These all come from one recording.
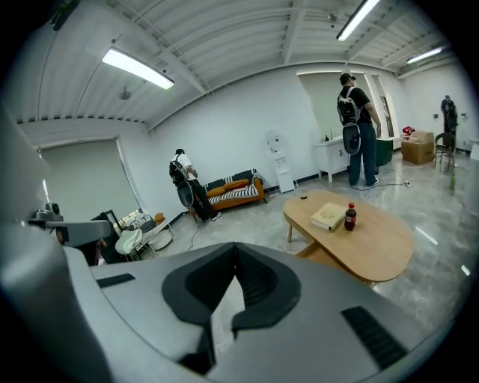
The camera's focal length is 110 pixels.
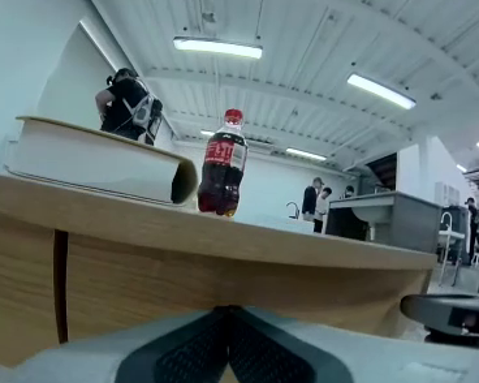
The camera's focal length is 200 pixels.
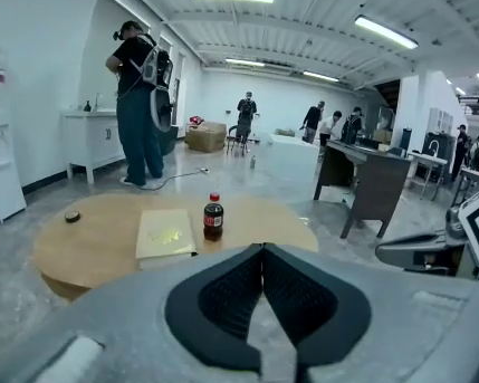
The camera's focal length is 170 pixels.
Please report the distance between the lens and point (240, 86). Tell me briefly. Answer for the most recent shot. Measured from the camera, point (240, 86) is 4.73 metres away.
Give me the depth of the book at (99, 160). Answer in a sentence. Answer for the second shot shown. The camera is separated from the book at (99, 160) by 0.12 metres.
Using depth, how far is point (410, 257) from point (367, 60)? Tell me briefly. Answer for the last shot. Going straight from point (410, 257) to point (367, 60) covers 5.15 metres.
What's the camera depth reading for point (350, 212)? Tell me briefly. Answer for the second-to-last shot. By my estimate, point (350, 212) is 1.65 metres from the camera.
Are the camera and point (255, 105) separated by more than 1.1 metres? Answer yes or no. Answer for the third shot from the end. Yes
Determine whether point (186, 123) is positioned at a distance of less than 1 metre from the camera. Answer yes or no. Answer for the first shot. No
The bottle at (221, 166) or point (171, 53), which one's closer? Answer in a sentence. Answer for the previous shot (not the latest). Between point (171, 53) and the bottle at (221, 166), the lens is nearest to the bottle at (221, 166).
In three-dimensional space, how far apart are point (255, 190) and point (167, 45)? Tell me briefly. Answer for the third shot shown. Going straight from point (255, 190) to point (167, 45) covers 4.09 metres.
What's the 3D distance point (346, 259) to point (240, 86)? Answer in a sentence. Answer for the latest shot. The segment joining point (346, 259) and point (240, 86) has a length of 5.37 metres.
